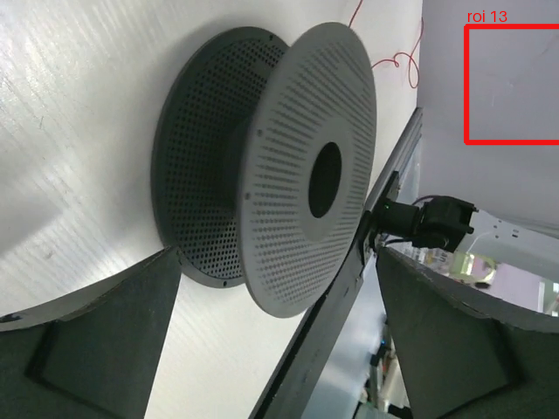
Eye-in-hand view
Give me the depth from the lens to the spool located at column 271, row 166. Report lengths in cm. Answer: about 17.9 centimetres
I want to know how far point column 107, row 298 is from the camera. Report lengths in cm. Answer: about 8.8 centimetres
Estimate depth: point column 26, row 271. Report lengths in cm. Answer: about 14.8 centimetres
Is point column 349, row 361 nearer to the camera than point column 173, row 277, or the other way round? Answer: point column 173, row 277
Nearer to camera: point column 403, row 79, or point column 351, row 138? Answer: point column 351, row 138
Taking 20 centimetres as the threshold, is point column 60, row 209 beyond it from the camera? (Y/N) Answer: N
